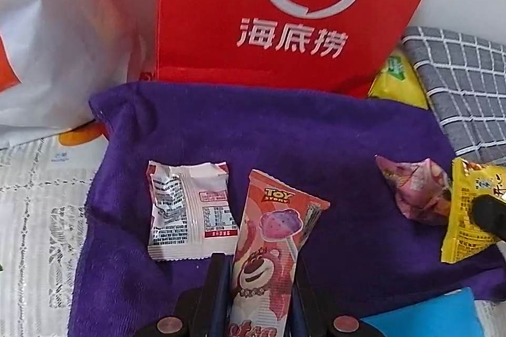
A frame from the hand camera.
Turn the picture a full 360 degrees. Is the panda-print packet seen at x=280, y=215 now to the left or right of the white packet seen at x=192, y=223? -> Right
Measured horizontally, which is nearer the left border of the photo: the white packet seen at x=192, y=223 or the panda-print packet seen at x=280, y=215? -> The white packet
